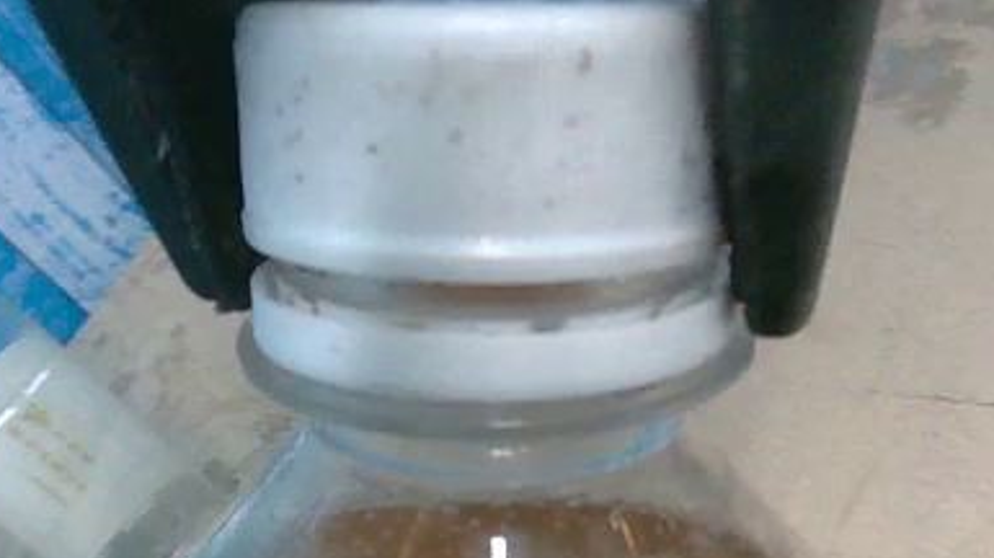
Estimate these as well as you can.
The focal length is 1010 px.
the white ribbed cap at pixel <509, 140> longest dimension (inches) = 1.1
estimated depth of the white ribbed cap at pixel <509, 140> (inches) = 2.2
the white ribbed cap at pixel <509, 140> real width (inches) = 0.6
